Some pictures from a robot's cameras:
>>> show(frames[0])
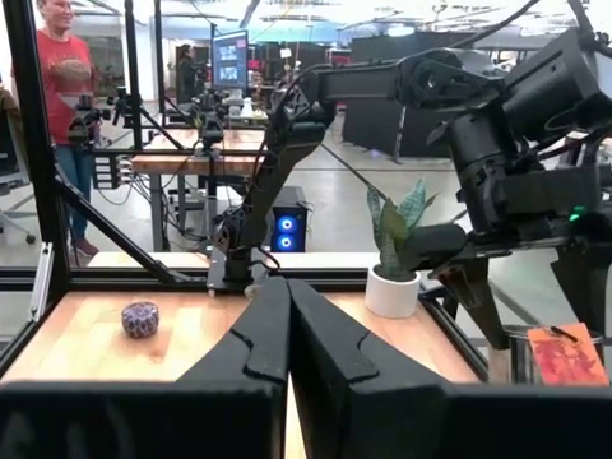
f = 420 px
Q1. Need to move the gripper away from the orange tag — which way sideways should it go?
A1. left

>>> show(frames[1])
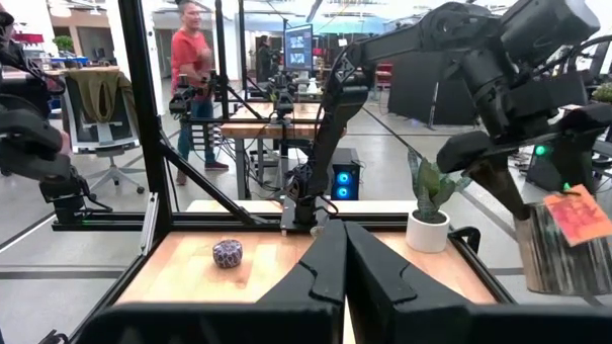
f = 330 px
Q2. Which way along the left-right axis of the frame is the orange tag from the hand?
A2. right

